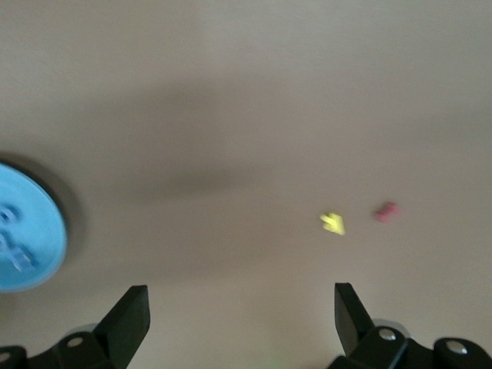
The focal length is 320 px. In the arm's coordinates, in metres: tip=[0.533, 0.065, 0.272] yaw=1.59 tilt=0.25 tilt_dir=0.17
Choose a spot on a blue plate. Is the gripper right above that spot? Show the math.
Blue plate: at (25, 239)
Where the gripper would land: (244, 146)
Offset right in the image ~ -0.312 m
Offset up in the image ~ -0.124 m
Image right, in the arm's axes = (cos(yaw), sin(yaw)) = (cos(1.59), sin(1.59)) = (-0.019, 1.000)
Image up, in the arm's axes = (-sin(yaw), cos(yaw)) = (-1.000, -0.019)
Move = offset right * image right + offset up * image up = -0.312 * (-0.019, 1.000) + (-0.124) * (-1.000, -0.019) = (0.130, -0.310) m
New position = tip + move = (0.533, 0.065) + (0.130, -0.310) = (0.663, -0.245) m
Distance to move = sqrt(0.130**2 + (-0.310)**2) = 0.336 m
Lined up (within 0.02 m)? 0.336 >= 0.02, so no
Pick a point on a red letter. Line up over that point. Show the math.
Red letter: at (387, 212)
Where the gripper would land: (244, 146)
Offset right in the image ~ 0.207 m
Offset up in the image ~ -0.107 m
Image right, in the arm's axes = (cos(yaw), sin(yaw)) = (cos(1.59), sin(1.59)) = (-0.019, 1.000)
Image up, in the arm's axes = (-sin(yaw), cos(yaw)) = (-1.000, -0.019)
Move = offset right * image right + offset up * image up = 0.207 * (-0.019, 1.000) + (-0.107) * (-1.000, -0.019) = (0.103, 0.209) m
New position = tip + move = (0.533, 0.065) + (0.103, 0.209) = (0.636, 0.274) m
Distance to move = sqrt(0.103**2 + 0.209**2) = 0.233 m
Lined up already (within 0.02 m)? 0.233 >= 0.02, so no
